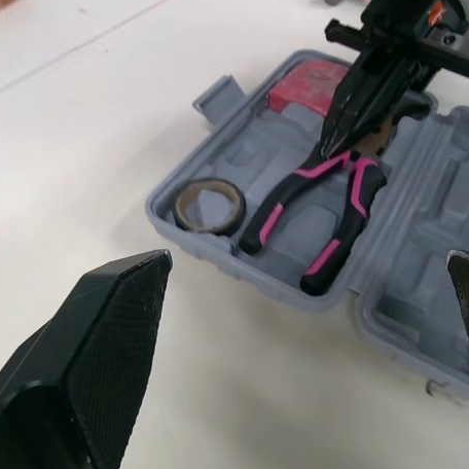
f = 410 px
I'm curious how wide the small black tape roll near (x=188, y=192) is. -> Somewhere near 4.4 cm.
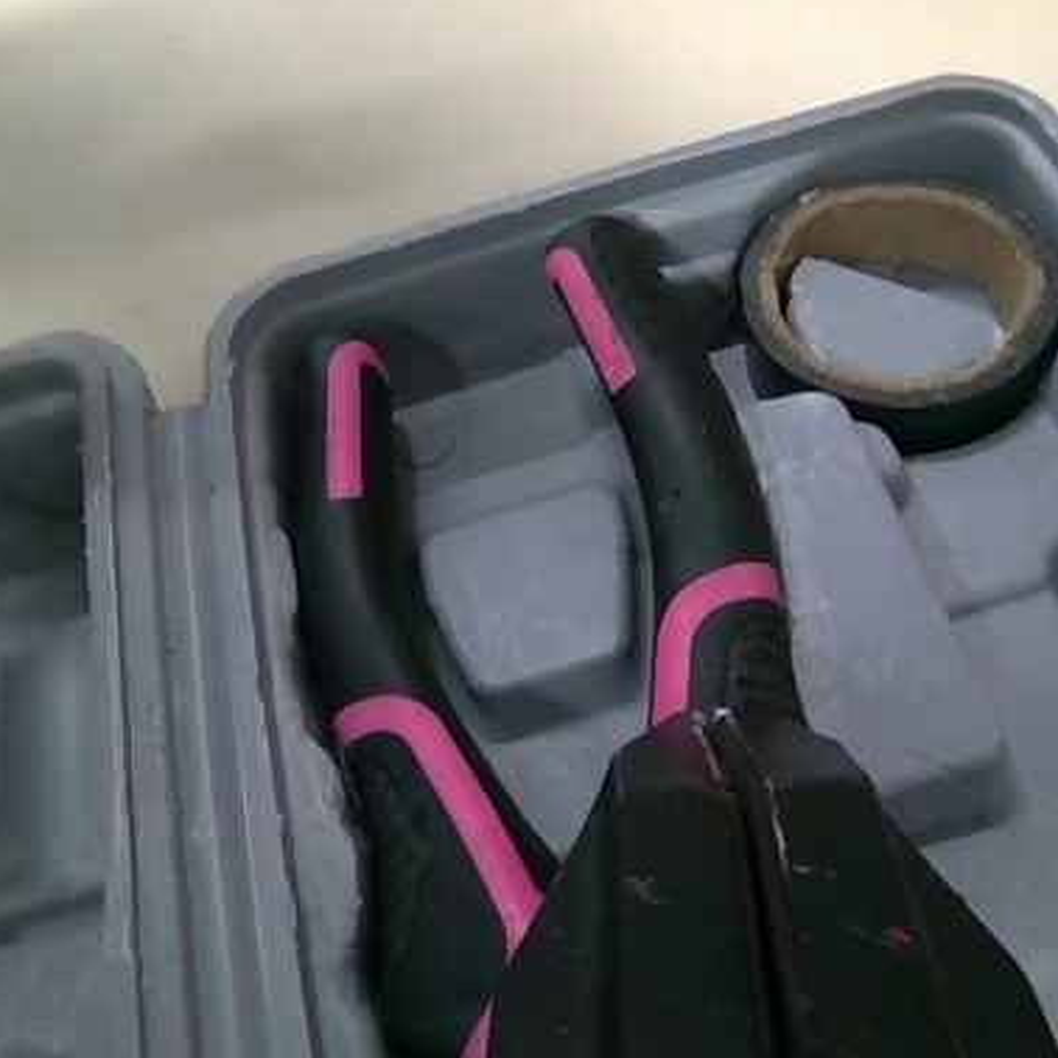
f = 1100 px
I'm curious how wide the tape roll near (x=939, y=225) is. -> Somewhere near 4.2 cm.
